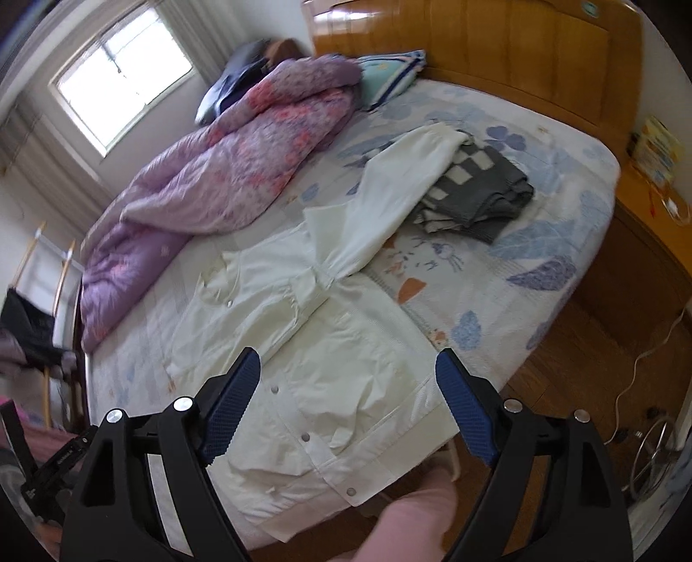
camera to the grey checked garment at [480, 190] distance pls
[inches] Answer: 19.2
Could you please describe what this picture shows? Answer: A gripper's two fingers reach toward a bed with a wooden headboard, where a white garment is spread out beside a folded dark checked item and a rumpled floral quilt, with a bright window at the upper left.
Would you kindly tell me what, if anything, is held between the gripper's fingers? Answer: The gripper's fingers are open and don't appear to be holding anything.
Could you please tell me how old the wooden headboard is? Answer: I'm sorry, but its age can't be told from the photo.
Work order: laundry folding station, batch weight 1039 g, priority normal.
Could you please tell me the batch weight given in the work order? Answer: The batch weight given is 1039 g.
